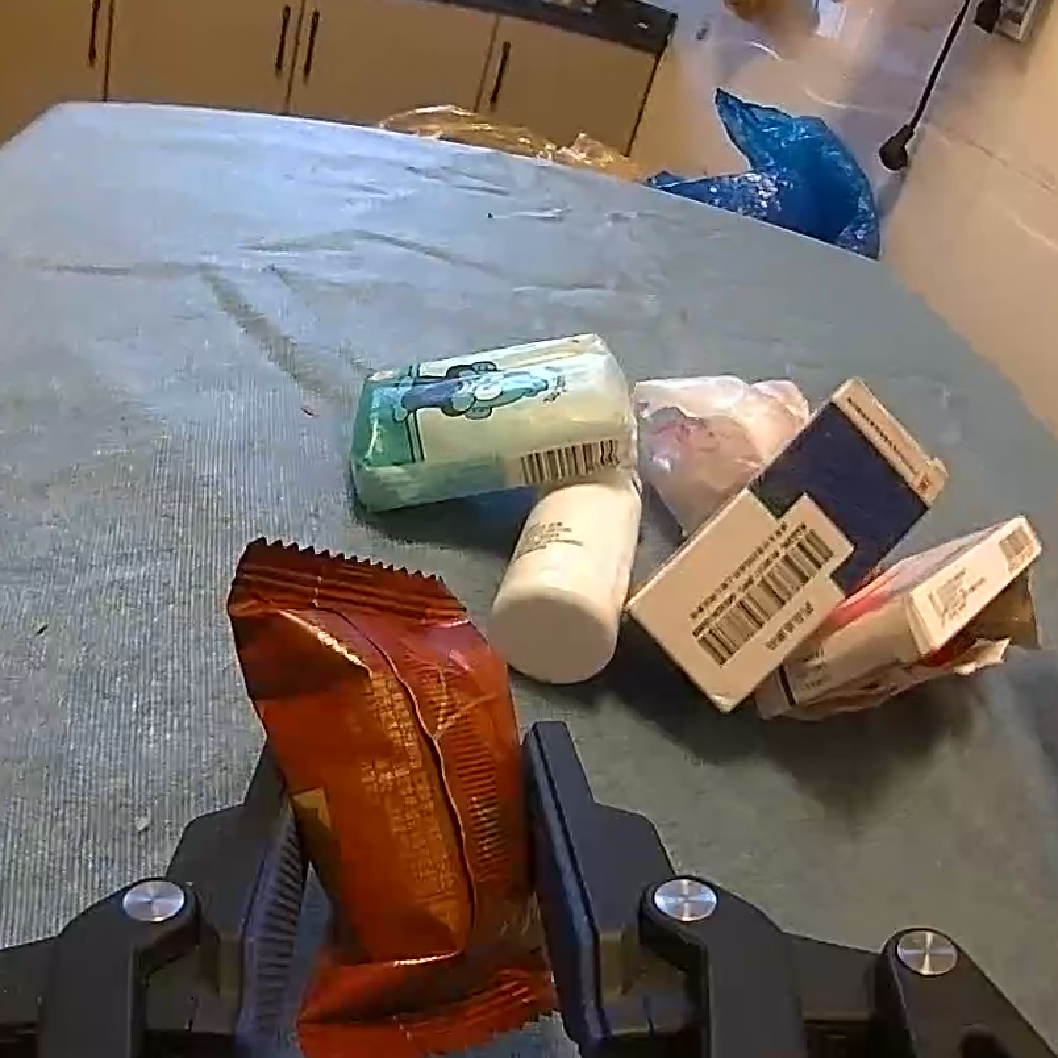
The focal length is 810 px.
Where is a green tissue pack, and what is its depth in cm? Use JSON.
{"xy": [492, 419], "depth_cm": 20.7}
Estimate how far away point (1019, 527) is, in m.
0.200
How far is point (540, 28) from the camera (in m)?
1.329
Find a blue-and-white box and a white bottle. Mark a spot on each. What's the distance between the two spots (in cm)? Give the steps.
Blue-and-white box: pixel (788, 544), depth ≈ 16.6 cm
White bottle: pixel (571, 583), depth ≈ 17.6 cm
Offset in the image plane ≈ 4.9 cm
Depth offset = 17.6 - 16.6 = 1.0 cm
Total distance = √(offset in the image plane² + depth offset²) = √(4.9² + 1.0²) = 5.0 cm
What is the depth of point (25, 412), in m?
0.222
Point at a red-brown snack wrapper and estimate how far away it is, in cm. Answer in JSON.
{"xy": [394, 780], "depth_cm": 9.5}
